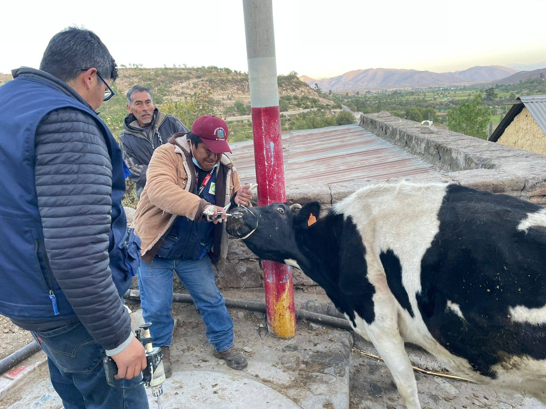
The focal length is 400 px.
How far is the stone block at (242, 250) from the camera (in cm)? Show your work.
Endpoints: (226, 257), (257, 257)
Actual size ≈ 33.7 cm
Size in the image = 257 − 226 = 31 px
Distance = focal length × actual size / size in the image = 400 × 33.7 / 31 = 434.8 cm
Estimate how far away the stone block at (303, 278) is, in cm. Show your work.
Endpoints: (292, 282), (316, 283)
Actual size ≈ 26.7 cm
Size in the image = √((316 − 292)² + (283 − 282)²) = 24 px
Distance = focal length × actual size / size in the image = 400 × 26.7 / 24 = 445.0 cm
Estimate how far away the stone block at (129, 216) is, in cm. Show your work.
Endpoints: (129, 207), (129, 226)
Actual size ≈ 27.7 cm
Size in the image = 226 − 207 = 19 px
Distance = focal length × actual size / size in the image = 400 × 27.7 / 19 = 583.2 cm
